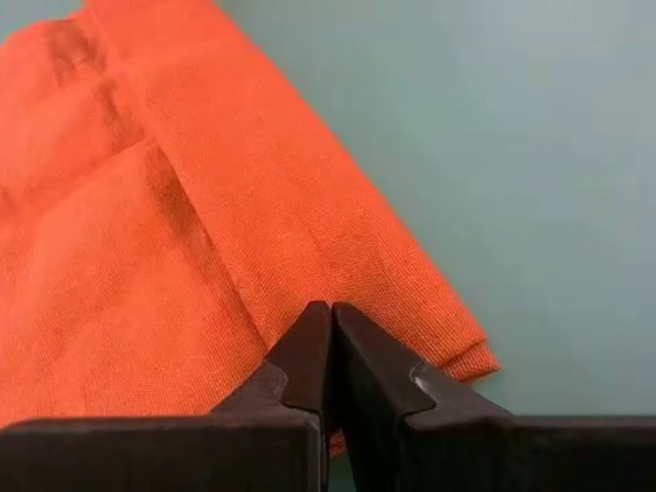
1. What's the depth to the surface at (x=335, y=280)?
A. 63 millimeters
B. 115 millimeters
B. 115 millimeters
2. How far do you reckon the surface at (x=123, y=377) is from the surface at (x=223, y=183)?
A. 97 millimeters
B. 62 millimeters
B. 62 millimeters
3. is the surface at (x=59, y=110) nearer to camera compared to the surface at (x=193, y=167)
A. No
B. Yes
A. No
4. what is distance of the surface at (x=131, y=412) to the camera
A. 251 millimeters
B. 116 millimeters
B. 116 millimeters
